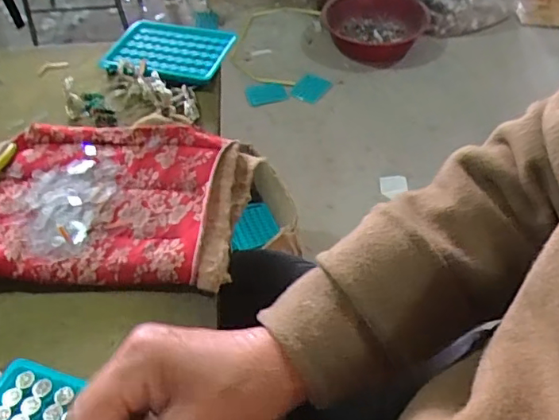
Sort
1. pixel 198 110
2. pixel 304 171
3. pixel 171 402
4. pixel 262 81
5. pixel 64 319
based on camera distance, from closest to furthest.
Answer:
pixel 171 402 < pixel 64 319 < pixel 198 110 < pixel 304 171 < pixel 262 81

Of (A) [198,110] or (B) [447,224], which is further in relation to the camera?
(A) [198,110]

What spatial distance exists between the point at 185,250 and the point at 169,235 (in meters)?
0.024

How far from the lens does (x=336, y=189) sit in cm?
149.0

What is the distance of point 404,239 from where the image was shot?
0.289 meters

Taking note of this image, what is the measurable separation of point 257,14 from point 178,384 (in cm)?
194.9

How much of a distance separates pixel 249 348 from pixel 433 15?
1.709 m

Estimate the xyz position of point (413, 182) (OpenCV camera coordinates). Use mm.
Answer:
(363, -74, 1465)

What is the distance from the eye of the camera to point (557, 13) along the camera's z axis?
1.847 meters

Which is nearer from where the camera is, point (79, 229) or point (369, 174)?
point (79, 229)

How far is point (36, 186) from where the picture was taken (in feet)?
1.490

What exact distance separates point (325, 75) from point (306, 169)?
387mm

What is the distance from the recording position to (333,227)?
54.39 inches

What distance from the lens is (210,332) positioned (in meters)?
0.283

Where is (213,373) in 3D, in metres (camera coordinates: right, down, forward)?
(-0.031, 0.078, 0.258)

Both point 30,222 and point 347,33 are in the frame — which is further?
point 347,33

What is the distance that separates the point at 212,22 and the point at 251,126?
624 millimetres

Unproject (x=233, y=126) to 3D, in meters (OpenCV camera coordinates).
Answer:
(-0.136, -0.245, 1.579)

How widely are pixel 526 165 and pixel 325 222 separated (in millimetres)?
1094

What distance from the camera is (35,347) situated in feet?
1.231

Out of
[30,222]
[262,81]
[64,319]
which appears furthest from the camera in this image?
[262,81]

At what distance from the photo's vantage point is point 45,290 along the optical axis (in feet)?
1.327

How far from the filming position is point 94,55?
0.636 meters
